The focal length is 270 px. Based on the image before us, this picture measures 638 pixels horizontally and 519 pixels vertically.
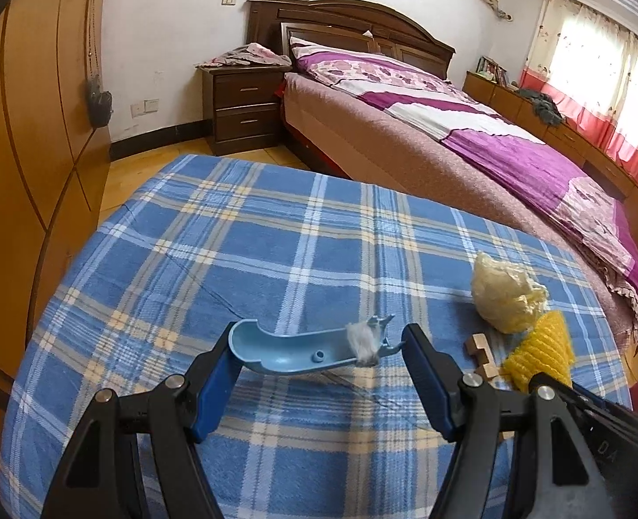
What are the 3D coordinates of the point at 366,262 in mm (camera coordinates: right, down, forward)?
(35, 2, 199)

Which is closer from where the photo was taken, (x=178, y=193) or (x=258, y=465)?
(x=258, y=465)

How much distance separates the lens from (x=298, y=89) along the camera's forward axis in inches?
47.25

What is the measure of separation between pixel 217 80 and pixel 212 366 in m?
1.48

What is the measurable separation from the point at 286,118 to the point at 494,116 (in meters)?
1.53

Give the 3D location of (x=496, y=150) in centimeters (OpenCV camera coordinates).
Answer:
(56.5, -34.9, 68.1)

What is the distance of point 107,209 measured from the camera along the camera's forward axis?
1.02 meters

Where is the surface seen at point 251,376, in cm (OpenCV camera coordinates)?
(-3.5, 6.1, 12.9)

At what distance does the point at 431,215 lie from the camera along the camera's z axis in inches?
10.25

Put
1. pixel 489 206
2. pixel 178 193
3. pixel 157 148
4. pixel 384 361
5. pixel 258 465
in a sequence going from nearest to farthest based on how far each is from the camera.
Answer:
pixel 258 465 → pixel 384 361 → pixel 178 193 → pixel 489 206 → pixel 157 148

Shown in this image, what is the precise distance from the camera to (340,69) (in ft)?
4.11

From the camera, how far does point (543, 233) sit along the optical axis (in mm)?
521

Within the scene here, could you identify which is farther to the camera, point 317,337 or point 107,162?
point 107,162

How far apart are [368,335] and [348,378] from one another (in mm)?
39

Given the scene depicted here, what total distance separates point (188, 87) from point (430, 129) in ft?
4.67

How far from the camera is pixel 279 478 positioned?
9.5 cm

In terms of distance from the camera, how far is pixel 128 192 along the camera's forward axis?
1.11m

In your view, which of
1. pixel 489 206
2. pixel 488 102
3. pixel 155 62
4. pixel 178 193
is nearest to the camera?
pixel 178 193

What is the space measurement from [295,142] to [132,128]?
1.06 m

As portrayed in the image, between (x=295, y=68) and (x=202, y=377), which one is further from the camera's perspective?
(x=295, y=68)

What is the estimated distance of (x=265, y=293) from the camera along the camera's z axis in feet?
0.55

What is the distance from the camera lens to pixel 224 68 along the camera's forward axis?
1.09 m

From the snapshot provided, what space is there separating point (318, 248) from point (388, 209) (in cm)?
9.4
